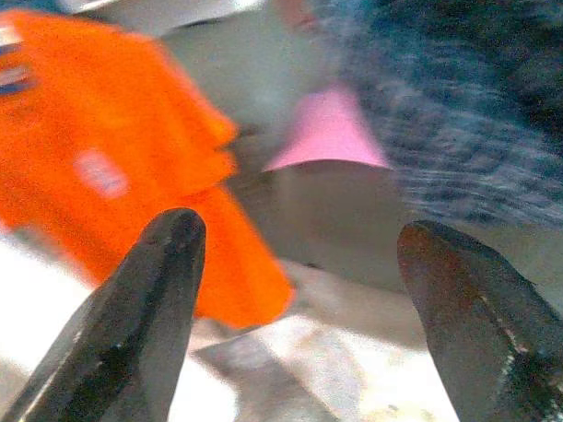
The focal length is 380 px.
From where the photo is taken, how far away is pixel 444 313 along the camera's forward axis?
81 mm

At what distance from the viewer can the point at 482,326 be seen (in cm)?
6.6

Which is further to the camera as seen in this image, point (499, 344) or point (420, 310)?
point (420, 310)

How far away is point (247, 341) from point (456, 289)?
868 mm

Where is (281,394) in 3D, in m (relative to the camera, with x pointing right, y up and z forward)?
(0.000, -0.386, 0.789)

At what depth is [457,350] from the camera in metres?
0.075

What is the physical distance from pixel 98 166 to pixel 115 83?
0.122 m

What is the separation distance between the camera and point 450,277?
7.8 cm

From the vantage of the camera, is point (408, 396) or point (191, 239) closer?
point (191, 239)

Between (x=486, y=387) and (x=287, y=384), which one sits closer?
(x=486, y=387)

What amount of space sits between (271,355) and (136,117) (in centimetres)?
62.0

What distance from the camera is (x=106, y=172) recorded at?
484 millimetres

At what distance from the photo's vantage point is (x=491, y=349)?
0.207 feet

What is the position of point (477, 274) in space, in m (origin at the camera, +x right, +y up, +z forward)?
(0.037, -0.012, 0.070)

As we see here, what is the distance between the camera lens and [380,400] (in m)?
0.740

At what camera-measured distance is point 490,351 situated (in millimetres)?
63

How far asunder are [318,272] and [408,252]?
0.866m

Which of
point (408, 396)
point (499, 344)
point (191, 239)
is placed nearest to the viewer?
point (499, 344)

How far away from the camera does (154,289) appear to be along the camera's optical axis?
0.065 meters

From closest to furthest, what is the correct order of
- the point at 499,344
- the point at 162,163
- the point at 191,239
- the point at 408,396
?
the point at 499,344, the point at 191,239, the point at 162,163, the point at 408,396

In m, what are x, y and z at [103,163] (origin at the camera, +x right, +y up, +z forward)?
(-0.226, 0.060, 0.476)

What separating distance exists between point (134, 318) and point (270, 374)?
0.834 meters

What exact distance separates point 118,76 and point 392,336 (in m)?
0.721
